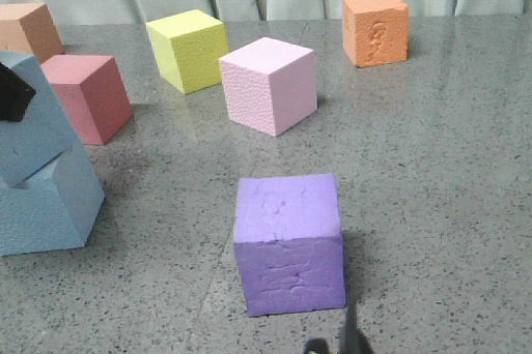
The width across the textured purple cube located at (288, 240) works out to 5.6 cm.
